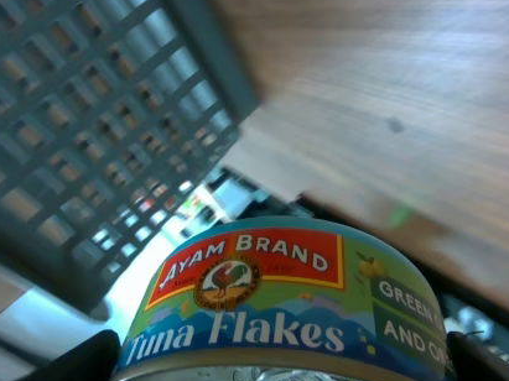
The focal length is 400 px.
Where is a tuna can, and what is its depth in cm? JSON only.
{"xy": [286, 334], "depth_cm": 6.7}
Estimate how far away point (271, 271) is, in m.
0.08
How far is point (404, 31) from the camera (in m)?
0.22
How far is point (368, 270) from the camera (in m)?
0.08
